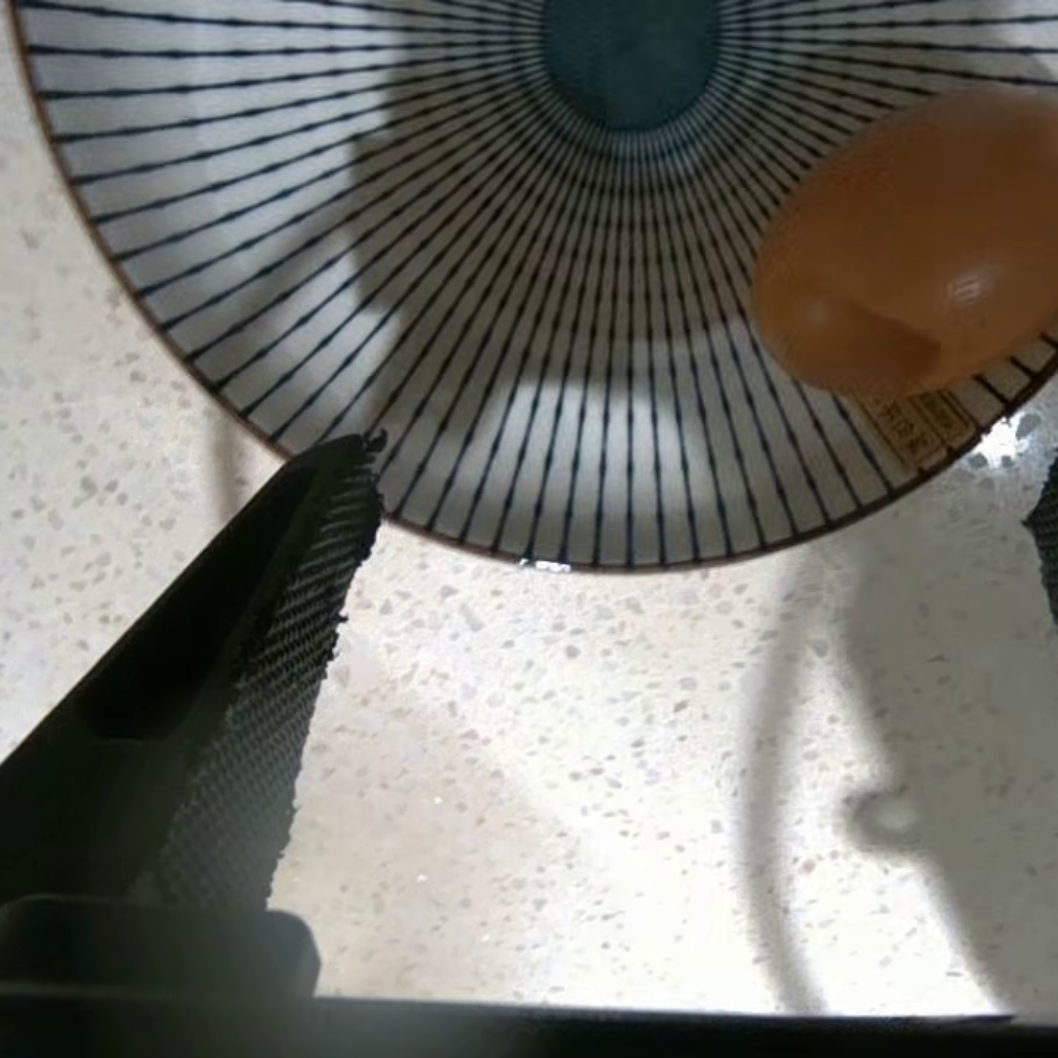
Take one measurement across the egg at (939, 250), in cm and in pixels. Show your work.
Real size ≈ 4.2 cm
Endpoints: (852, 137), (1017, 351)
Size in pixels = sqrt((1017 - 852)^2 + (351 - 137)^2) = 270 px
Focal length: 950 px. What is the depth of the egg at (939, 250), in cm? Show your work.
Depth = focal length * real size / size in pixels = 950 * 4.2 / 270 = 14.8 cm
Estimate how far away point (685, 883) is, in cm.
24.9
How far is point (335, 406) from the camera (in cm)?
16.7
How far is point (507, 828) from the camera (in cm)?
24.0
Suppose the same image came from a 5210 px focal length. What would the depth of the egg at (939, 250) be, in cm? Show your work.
Depth = focal length * real size / size in pixels = 5210 * 4.2 / 270 = 81.0 cm
